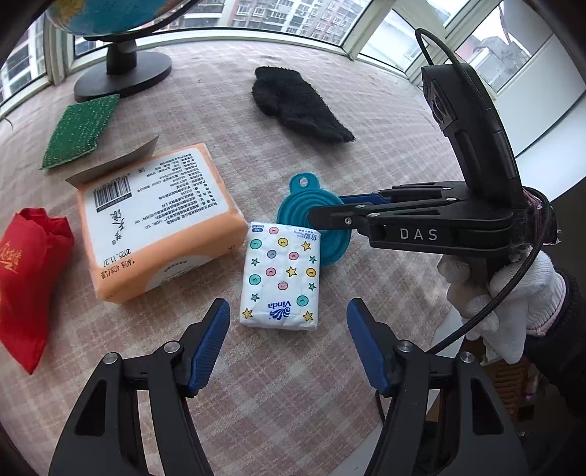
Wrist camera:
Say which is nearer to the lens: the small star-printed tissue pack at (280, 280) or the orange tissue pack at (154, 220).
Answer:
orange tissue pack
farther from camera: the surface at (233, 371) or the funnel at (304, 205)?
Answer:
funnel at (304, 205)
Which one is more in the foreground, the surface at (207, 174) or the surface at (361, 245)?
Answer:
surface at (207, 174)
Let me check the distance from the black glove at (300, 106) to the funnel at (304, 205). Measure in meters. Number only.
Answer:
0.193
